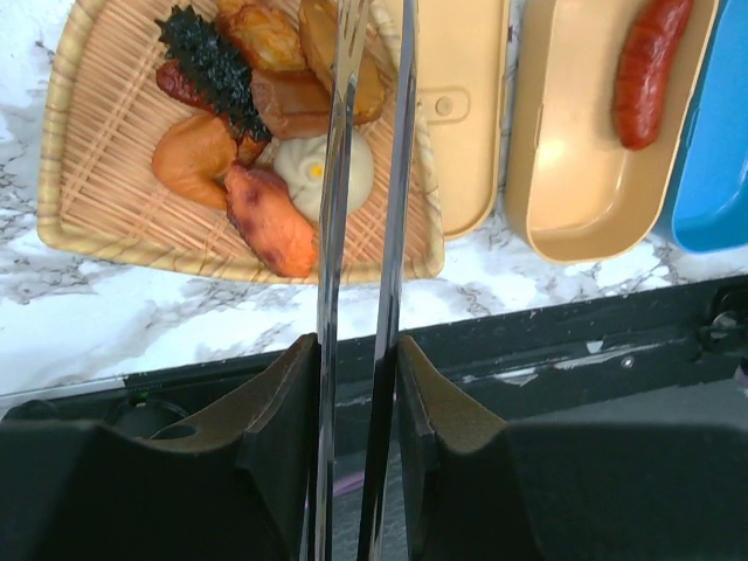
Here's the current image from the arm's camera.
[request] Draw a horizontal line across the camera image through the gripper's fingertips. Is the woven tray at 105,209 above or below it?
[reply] Above
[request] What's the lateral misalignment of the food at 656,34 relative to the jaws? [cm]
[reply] Right 17.6 cm
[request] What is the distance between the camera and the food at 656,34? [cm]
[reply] Roughly 27.4 cm
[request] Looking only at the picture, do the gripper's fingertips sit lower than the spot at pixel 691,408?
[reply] No
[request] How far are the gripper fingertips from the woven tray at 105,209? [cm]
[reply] Roughly 19.7 cm
